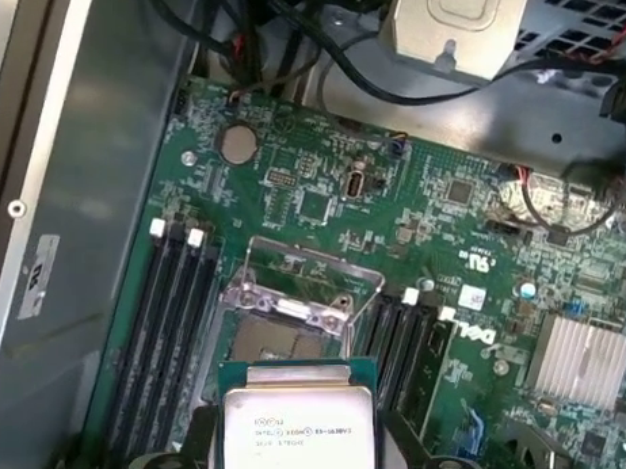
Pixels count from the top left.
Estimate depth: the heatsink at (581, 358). 11.0 in.
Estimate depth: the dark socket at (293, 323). 11.4 in.
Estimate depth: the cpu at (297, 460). 5.3 in.
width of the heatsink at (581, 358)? 1.8 in.
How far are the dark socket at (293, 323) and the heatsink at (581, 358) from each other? 6.1 in.
